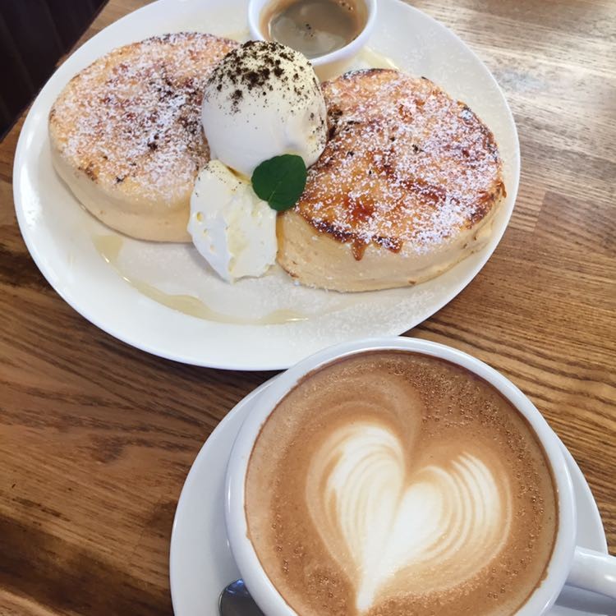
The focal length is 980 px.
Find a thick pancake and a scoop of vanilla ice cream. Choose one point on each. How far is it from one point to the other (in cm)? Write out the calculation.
Thick pancake: pixel (391, 187), depth ~ 43.8 cm
Scoop of vanilla ice cream: pixel (264, 107), depth ~ 42.8 cm
Difference in the image plane ~ 6.6 cm
Depth difference = 43.8 - 42.8 = 1.0 cm
Distance = sqrt(difference in the image plane**2 + depth difference**2) = sqrt(6.6**2 + 1.0**2) = 6.7 cm
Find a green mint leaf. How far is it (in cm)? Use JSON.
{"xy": [280, 181], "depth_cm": 42.9}
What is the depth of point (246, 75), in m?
0.43
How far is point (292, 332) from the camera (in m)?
0.43
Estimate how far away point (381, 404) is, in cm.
34.5
